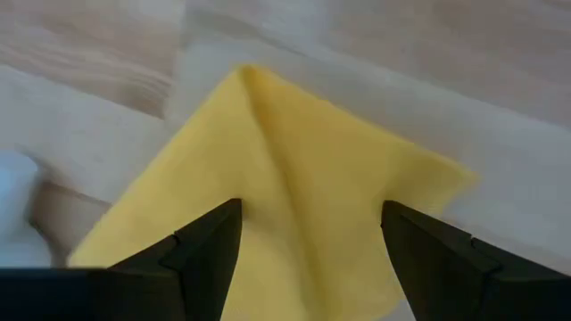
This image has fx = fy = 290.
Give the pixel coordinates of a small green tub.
No small green tub in view, so I can't say.

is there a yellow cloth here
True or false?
true

